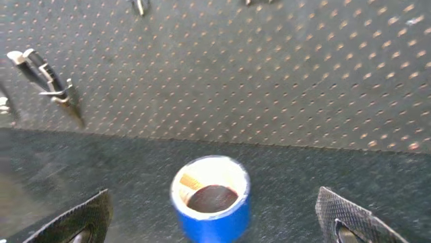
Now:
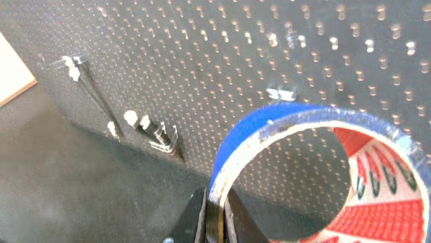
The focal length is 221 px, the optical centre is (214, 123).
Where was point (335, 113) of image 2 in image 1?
moved
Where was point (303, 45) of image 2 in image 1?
out of view
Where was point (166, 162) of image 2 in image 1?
[65, 135]
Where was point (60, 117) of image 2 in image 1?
out of view
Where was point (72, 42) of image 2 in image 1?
out of view
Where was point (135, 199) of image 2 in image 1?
[21, 166]
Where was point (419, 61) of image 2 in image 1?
out of view
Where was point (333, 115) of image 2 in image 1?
moved
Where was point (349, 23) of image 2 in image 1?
out of view
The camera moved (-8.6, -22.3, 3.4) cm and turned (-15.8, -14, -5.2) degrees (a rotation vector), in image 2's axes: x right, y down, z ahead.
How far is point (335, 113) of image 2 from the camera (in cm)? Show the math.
In image 1: it moved, so can't triangulate
Estimated depth ~ 6.9 cm
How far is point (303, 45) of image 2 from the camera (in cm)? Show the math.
In image 1: out of view, so can't triangulate
Estimated depth ~ 19.9 cm
